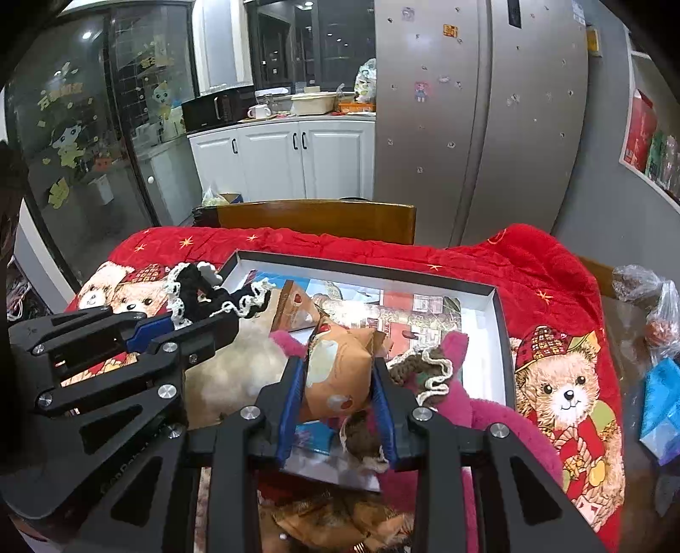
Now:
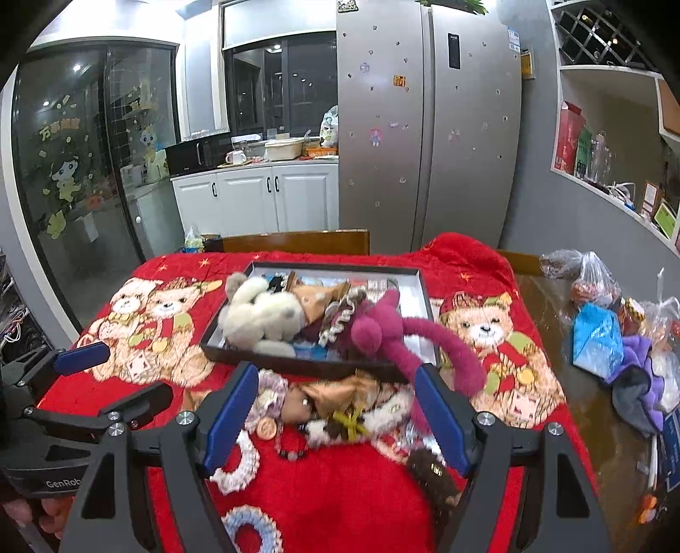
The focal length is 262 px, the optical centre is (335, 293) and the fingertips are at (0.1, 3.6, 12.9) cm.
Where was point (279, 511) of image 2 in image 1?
out of view
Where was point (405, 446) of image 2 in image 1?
out of view
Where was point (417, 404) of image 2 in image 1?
out of view
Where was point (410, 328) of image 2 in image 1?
[482, 422]
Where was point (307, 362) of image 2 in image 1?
[297, 478]
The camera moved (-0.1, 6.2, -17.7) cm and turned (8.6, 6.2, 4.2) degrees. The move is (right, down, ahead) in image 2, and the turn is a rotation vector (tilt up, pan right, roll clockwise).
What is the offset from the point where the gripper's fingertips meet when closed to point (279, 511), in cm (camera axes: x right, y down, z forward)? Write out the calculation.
In image 1: out of view, so can't triangulate
Depth by eye ≈ 18.2 cm
Right of the camera ≈ -5.4 cm
Down from the camera ≈ 20.8 cm
Offset = (right, down, depth) - fingertips = (-5.4, 20.8, 18.2) - (0.1, 3.6, 12.9) = (-5.5, 17.2, 5.3) cm
Would closing now pinch that exact spot? no
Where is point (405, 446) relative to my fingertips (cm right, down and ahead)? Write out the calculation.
In image 1: out of view, so can't triangulate
Depth by eye ≈ 23.4 cm
Right of the camera ≈ 7.4 cm
Down from the camera ≈ 16.1 cm
Offset = (right, down, depth) - fingertips = (7.4, 16.1, 23.4) - (0.1, 3.6, 12.9) = (7.3, 12.5, 10.5) cm
Would closing now pinch that exact spot? no
